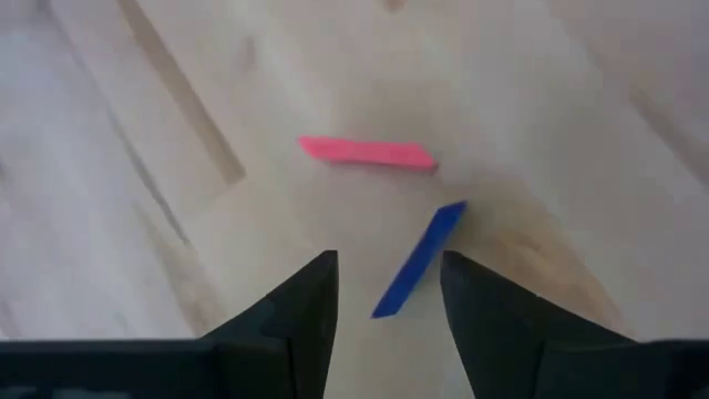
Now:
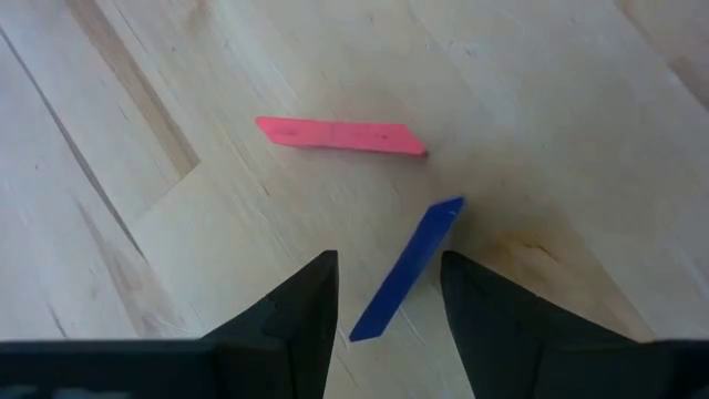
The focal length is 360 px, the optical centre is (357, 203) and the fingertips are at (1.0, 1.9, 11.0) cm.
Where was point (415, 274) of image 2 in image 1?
[424, 265]
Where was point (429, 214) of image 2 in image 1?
[437, 215]
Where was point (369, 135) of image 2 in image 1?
[391, 152]
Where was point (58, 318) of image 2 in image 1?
[116, 304]
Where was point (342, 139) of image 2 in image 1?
[369, 154]
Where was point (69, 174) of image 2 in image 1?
[132, 182]
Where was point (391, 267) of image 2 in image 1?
[406, 258]
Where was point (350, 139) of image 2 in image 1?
[375, 154]
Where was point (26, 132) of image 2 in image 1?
[98, 148]
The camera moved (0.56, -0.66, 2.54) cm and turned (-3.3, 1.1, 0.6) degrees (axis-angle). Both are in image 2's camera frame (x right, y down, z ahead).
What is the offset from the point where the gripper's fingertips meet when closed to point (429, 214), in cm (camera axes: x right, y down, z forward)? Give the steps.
Match in image 1: (437, 215)
Lens distortion: small
Corrected for the turn = (437, 215) rotated by (3.3, -1.1, -0.6) degrees = (430, 193)
Shift in y = 193 - 214 = -21 px
Pixels from centre = 193 - 203 = -10 px
Depth = (focal length · move down - pixels from centre · move ahead) / shift = (360 · (-0.66) - (-10) · 2.54) / (-21) = (-237.6 - (-25.4)) / (-21) = -212.2 / (-21) = 10.1 cm
Right of the camera = (x - centre x) · depth / focal length = (429 - 357) · 10.1 / 360 = 2.0 cm
Down from the camera = (y - centre y) · depth / focal length = (214 - 203) · 10.1 / 360 = 0.3 cm
From the fingertips = (right, down, depth) - fingertips = (2.0, 0.3, 10.1) - (1.0, 1.9, 11.0) = (1.0, -1.6, -0.9) cm
Between the fingers? maybe
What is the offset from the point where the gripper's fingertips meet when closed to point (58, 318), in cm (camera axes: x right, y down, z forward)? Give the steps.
Match in image 1: (116, 304)
Lens distortion: small
Corrected for the turn = (116, 304) rotated by (3.3, -1.1, -0.6) degrees = (110, 286)
Shift in x = 110 - 58 = 52 px
Pixels from centre = 110 - 357 = -247 px
Depth = (focal length · move right - pixels from centre · move ahead) / shift = (360 · 0.56 - (-247) · 2.54) / 52 = (201.6 - (-627.38)) / 52 = 828.98 / 52 = 15.9 cm
Right of the camera ≈ -13.4 cm
Down from the camera ≈ 5.2 cm
From the fingertips = (right, down, depth) - fingertips = (-13.4, 5.2, 15.9) - (1.0, 1.9, 11.0) = (-14.4, 3.3, 4.9) cm
Between the fingers? no
